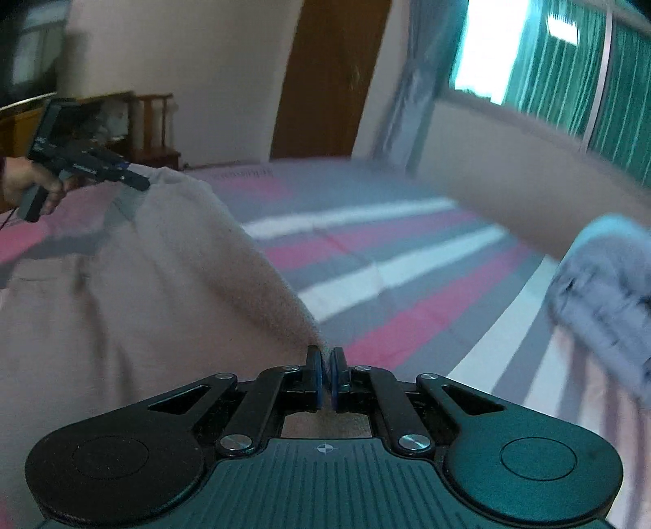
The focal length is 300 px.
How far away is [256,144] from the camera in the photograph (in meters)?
2.08

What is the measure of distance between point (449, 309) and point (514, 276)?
0.29m

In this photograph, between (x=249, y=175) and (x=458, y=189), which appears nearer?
(x=249, y=175)

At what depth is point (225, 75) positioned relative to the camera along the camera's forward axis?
5.282 ft

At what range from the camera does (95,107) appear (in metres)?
1.11

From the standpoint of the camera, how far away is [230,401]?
0.264 ft

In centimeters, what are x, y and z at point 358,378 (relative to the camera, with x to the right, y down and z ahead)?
(1.1, 3.3, 10.0)

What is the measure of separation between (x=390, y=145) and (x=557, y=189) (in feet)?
2.62

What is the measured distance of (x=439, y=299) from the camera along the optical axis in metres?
0.41

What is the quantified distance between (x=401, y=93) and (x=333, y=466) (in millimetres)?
1500

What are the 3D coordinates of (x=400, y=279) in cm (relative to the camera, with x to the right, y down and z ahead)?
(10.8, -0.3, 43.3)

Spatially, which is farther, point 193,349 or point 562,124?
point 562,124

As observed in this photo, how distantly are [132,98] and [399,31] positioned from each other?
5.038ft

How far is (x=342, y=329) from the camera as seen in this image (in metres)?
0.32

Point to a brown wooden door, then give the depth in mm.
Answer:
(330,77), 1514 mm

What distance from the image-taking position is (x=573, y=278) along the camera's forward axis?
397 millimetres

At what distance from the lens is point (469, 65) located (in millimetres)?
1112
